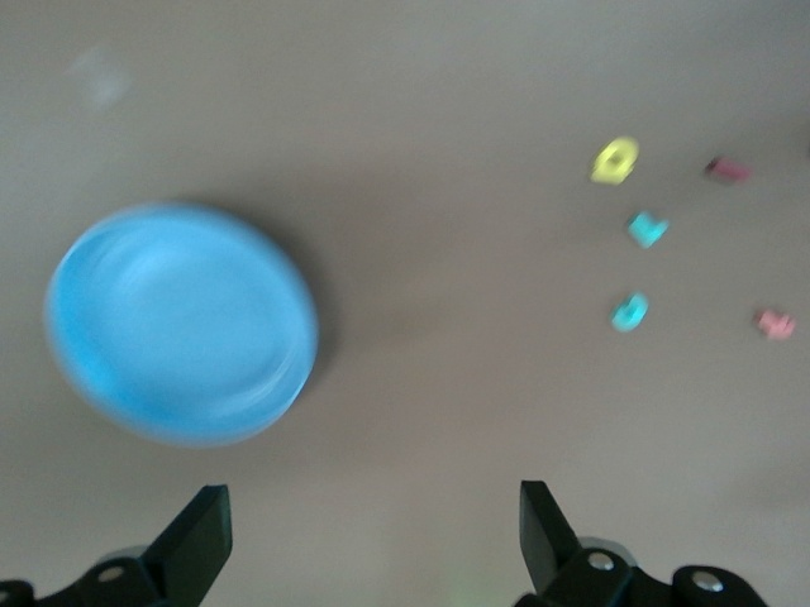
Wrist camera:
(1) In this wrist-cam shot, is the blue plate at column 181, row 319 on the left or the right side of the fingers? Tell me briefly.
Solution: Going by the photo, left.
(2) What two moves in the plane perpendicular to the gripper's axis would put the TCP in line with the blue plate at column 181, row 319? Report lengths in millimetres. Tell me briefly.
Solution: Go 174 mm to the left and 33 mm up.
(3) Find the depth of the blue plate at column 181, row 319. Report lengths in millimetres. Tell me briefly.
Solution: Roughly 396 mm.
